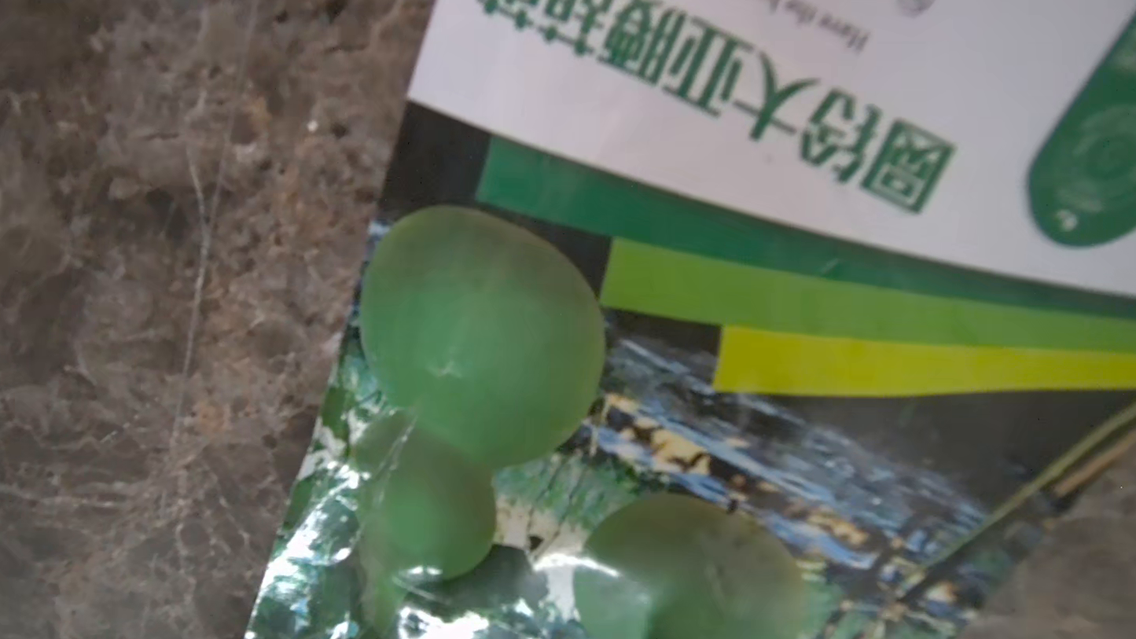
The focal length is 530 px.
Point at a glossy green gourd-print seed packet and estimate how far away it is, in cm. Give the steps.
Position in the image: (820, 231)
Edge pixels: (361, 276), (1074, 494)
Span in the image = sqrt((1074 - 361)^2 + (494 - 276)^2) = 746 px
Actual span: about 11.8 cm
Distance from the camera = focal length * actual span / span in the image = 530 * 11.8 / 746 = 8.4 cm
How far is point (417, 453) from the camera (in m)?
0.10
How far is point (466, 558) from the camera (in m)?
0.10
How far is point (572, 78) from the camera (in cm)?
7.9
